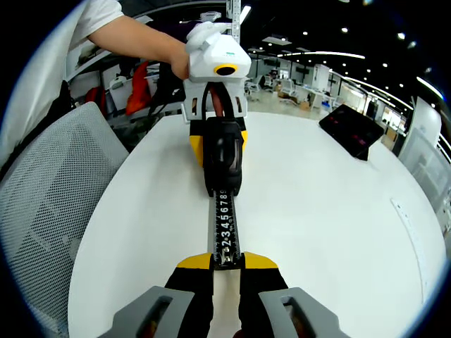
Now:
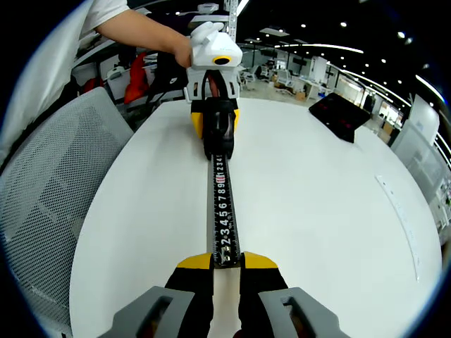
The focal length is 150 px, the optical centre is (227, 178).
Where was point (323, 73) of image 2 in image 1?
[326, 81]
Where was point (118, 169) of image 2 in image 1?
[109, 199]
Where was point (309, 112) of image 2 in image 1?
[320, 127]
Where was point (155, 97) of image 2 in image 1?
[157, 109]
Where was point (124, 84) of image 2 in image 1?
[126, 95]
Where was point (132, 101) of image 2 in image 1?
[134, 113]
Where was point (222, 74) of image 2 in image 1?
[226, 87]
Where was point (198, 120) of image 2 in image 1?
[198, 146]
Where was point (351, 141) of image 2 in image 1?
[365, 159]
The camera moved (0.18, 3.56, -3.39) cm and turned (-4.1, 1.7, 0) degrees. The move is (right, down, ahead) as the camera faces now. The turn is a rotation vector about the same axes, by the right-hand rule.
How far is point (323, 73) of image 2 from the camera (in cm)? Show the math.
Same point in image 1: (326, 81)
Lens distortion: too large to triangulate
Depth ≈ 338.4 cm
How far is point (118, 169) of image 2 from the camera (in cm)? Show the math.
Same point in image 1: (109, 199)
Lens distortion: too large to triangulate
Depth ≈ 20.3 cm
